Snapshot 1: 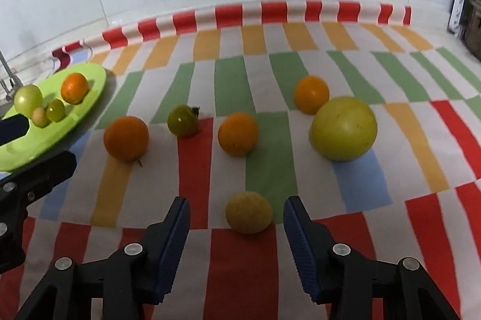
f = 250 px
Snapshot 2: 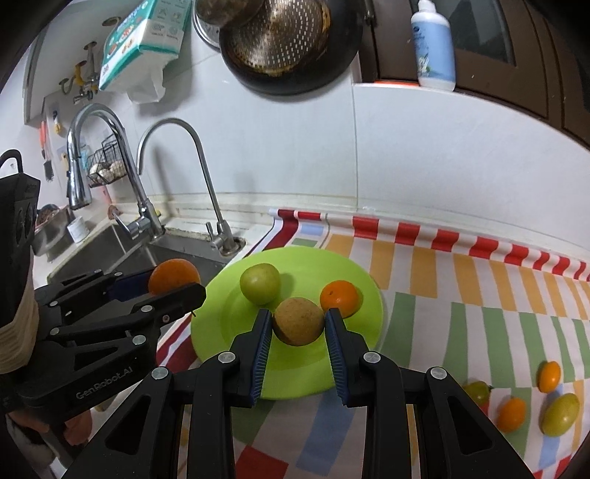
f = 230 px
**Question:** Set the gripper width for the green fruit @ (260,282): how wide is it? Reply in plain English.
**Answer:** 50mm or so.

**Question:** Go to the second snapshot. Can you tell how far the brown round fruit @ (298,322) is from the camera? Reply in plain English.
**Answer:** The camera is 110mm from the brown round fruit @ (298,322).

